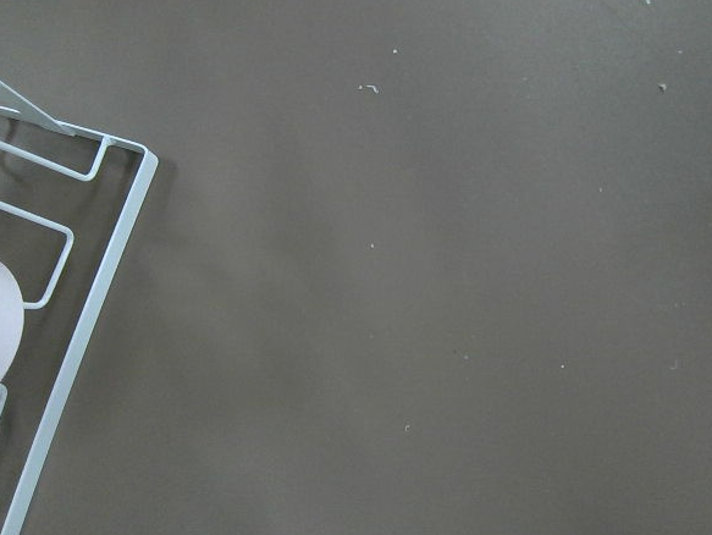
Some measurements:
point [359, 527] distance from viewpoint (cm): 27.9
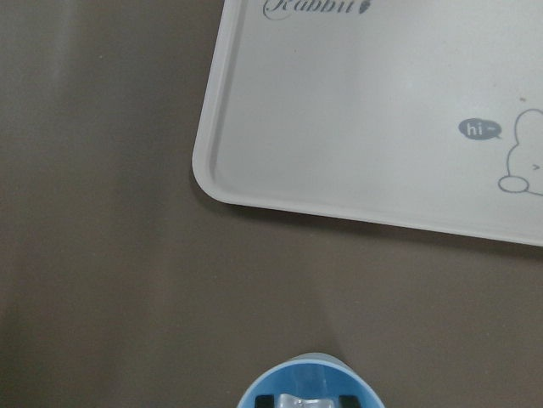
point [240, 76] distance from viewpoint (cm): 31.5
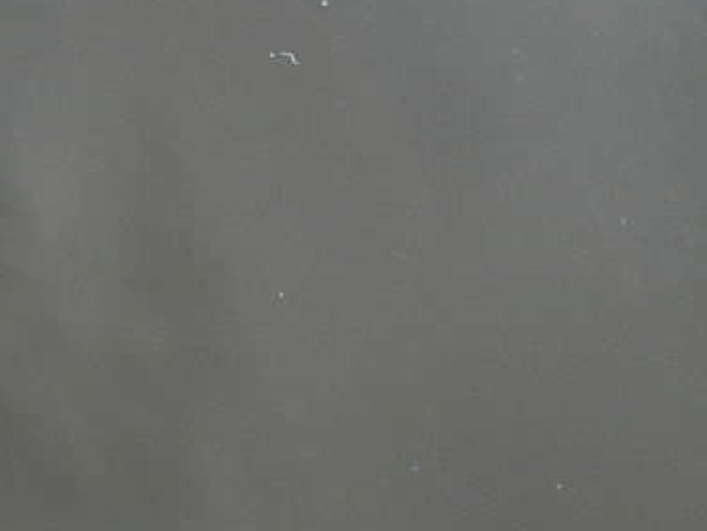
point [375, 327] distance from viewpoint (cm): 31.3
